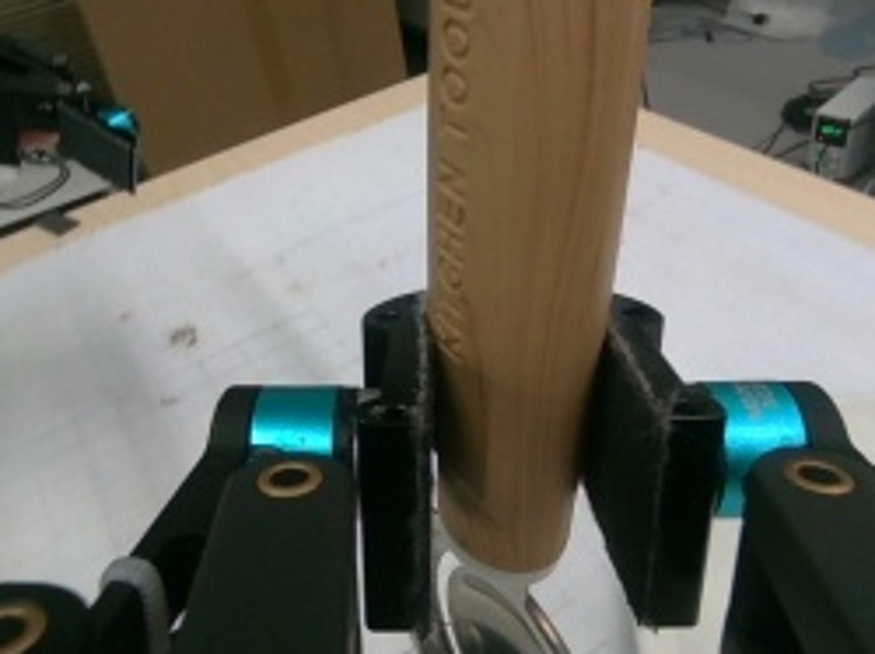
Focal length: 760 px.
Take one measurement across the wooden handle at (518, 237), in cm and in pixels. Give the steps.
Physical size: about 2.1 cm
Opposite edges: (431, 234), (617, 242)
Size in the image = sqrt((617 - 431)^2 + (242 - 234)^2) = 186 px
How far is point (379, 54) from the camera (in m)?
2.013
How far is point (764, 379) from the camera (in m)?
0.349
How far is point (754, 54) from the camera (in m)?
2.185
